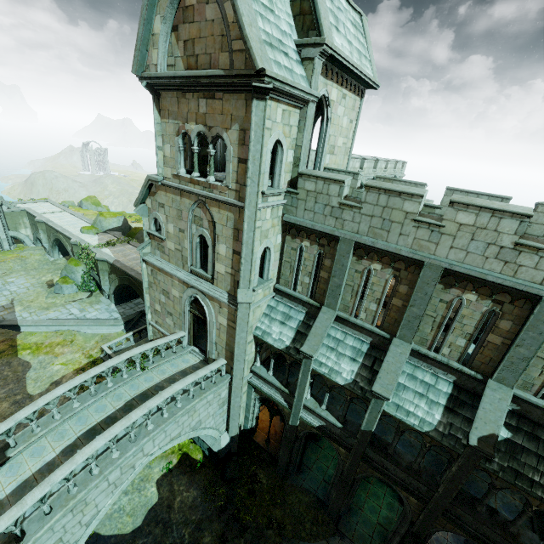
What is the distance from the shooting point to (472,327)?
9477mm

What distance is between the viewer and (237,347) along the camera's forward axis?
12.9m

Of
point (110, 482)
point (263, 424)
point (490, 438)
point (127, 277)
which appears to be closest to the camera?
point (490, 438)

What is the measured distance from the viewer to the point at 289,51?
9750mm

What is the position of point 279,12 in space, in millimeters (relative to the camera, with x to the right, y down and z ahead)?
(255, -9159, 9594)

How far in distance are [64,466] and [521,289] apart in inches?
586

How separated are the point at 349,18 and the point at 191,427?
20169mm

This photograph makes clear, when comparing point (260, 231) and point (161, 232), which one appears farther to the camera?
point (161, 232)

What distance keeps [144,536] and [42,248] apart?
120 ft

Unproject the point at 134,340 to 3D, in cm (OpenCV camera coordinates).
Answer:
(-1143, 570, 2266)

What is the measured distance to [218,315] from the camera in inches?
523

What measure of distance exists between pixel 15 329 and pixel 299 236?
1033 inches

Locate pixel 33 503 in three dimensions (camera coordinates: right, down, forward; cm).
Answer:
(-667, 648, 761)

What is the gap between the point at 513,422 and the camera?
920 centimetres

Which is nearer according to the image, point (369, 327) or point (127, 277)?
point (369, 327)

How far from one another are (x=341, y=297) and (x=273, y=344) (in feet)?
13.4

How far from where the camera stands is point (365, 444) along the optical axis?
11711 millimetres

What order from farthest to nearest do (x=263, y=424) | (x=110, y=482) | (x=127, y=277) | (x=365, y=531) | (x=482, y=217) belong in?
(x=127, y=277) → (x=263, y=424) → (x=365, y=531) → (x=110, y=482) → (x=482, y=217)

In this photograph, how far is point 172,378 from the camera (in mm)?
13516

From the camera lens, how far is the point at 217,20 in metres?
8.96

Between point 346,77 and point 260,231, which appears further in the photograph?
point 346,77

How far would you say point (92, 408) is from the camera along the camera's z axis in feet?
37.6

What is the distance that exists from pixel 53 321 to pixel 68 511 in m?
20.0
